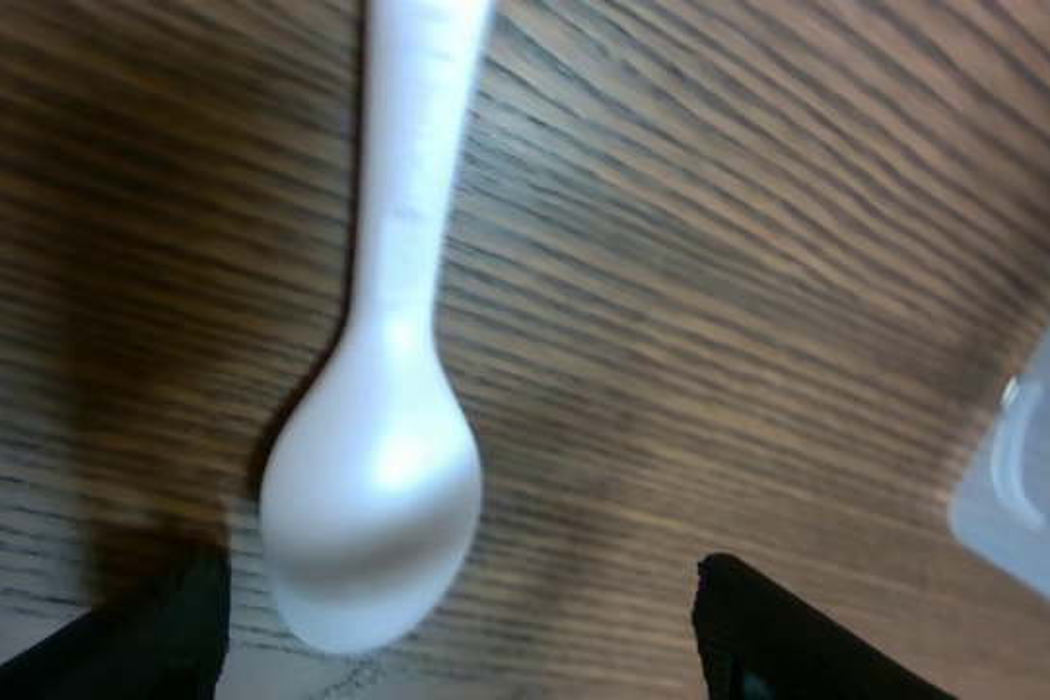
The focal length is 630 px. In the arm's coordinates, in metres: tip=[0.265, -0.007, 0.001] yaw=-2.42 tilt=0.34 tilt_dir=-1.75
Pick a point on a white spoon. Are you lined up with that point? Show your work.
White spoon: pixel (372, 485)
Spot straight below the gripper: (441, 534)
Gap right in the image ≈ -0.012 m
Gap up in the image ≈ 0.012 m
Image right, in the arm's axes = (cos(yaw), sin(yaw)) = (cos(-2.42), sin(-2.42)) = (-0.751, -0.661)
Image up, in the arm's axes = (-sin(yaw), cos(yaw)) = (0.661, -0.751)
Move = gap right × image right + gap up × image up = -0.012 × (-0.751, -0.661) + 0.012 × (0.661, -0.751) = (0.017, -0.001) m
New position = tip + move = (0.265, -0.007) + (0.017, -0.001) = (0.282, -0.008) m
Length of the move = √(0.017² + (-0.001)²) = 0.017 m
Lined up (within 0.02 m)? 0.017 < 0.02, so yes
